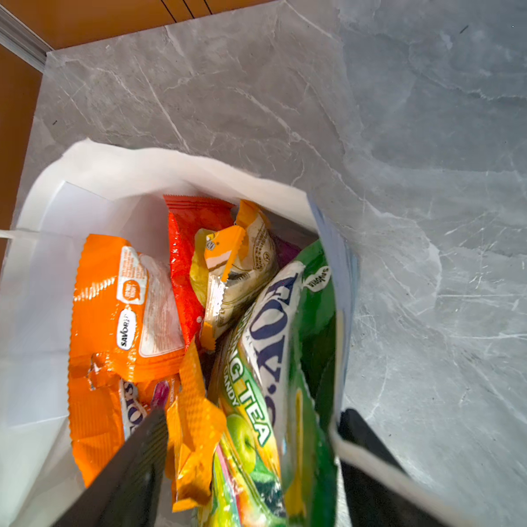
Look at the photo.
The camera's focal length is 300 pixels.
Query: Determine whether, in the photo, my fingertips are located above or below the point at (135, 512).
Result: Above
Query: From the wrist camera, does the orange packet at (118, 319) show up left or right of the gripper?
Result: Left
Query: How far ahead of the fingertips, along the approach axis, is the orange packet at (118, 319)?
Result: Around 2.7in
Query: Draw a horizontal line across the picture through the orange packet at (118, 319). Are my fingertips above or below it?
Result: Below
